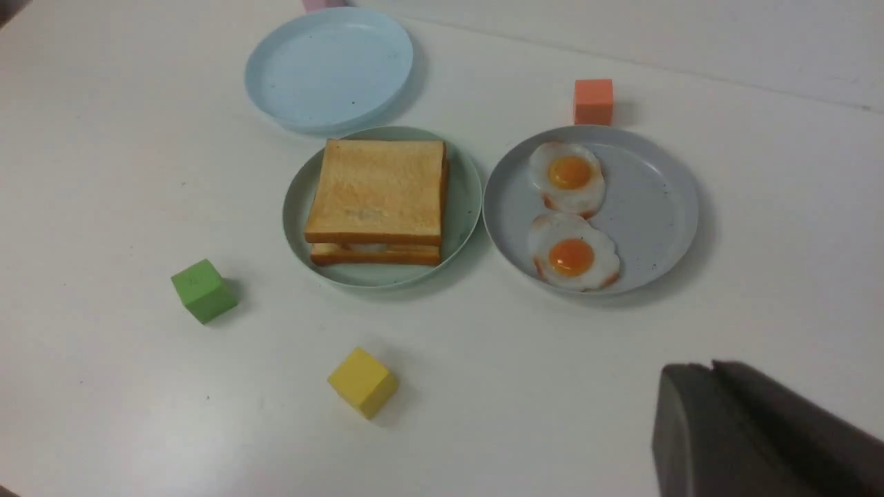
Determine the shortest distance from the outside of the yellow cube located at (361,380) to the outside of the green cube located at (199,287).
approximately 13.1 centimeters
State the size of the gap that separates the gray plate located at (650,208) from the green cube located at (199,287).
approximately 23.0 centimeters
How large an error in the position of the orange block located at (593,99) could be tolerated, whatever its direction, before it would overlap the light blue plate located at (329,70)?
approximately 18.5 centimeters
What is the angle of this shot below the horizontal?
approximately 57°
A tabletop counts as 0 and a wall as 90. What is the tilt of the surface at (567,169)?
approximately 1°
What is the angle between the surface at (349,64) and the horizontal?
approximately 1°
